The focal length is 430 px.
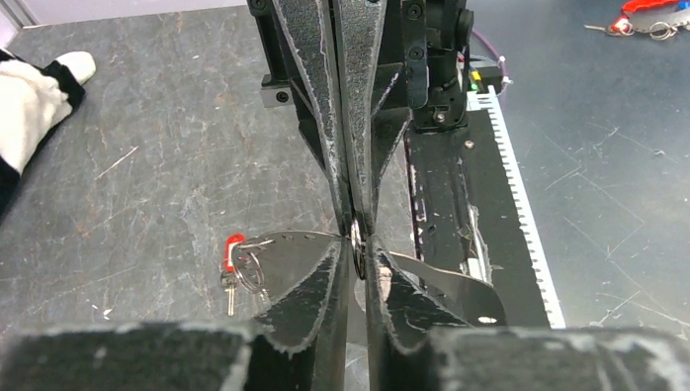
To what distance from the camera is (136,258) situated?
49.4 centimetres

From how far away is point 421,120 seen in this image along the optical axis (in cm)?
55.9

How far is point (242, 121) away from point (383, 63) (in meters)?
0.462

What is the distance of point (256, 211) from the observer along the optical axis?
513 millimetres

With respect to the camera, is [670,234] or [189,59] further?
[189,59]

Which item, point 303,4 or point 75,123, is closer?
point 303,4

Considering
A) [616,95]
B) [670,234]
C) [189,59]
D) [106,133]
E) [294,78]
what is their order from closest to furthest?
[294,78]
[670,234]
[616,95]
[106,133]
[189,59]

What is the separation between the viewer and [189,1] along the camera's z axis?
836 mm

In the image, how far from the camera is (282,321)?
0.260 feet

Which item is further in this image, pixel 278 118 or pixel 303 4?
pixel 278 118

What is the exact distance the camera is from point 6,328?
0.461 m

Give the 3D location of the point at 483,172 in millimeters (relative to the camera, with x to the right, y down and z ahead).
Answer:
(166, -27, 504)

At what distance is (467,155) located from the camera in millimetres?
522

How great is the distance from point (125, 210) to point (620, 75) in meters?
0.682

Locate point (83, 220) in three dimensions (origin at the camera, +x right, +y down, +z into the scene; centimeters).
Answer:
(-32.2, 3.0, 53.5)

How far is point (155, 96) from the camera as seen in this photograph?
2.177 feet

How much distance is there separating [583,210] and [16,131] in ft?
2.274

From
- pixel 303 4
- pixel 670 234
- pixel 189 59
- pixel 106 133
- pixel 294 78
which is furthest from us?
pixel 189 59

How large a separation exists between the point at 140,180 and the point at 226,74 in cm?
21.9

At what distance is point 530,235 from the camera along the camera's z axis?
1.477ft

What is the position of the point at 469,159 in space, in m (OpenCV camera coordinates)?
(0.153, -0.044, 0.519)

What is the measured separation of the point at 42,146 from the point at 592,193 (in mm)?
733

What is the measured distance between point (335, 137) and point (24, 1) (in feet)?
3.288
